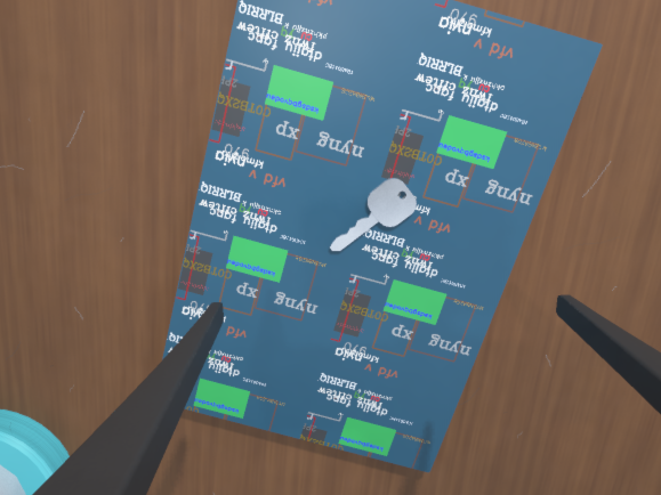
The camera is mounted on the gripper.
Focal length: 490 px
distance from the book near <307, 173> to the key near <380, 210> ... 4.0 centimetres
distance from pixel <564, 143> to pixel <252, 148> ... 15.3 centimetres
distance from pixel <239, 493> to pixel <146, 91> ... 24.1 centimetres
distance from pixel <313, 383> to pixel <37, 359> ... 16.2 centimetres
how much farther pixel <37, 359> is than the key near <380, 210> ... 4.2 centimetres
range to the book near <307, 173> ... 24.0 centimetres
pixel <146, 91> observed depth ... 24.2 centimetres
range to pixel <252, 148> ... 23.7 centimetres
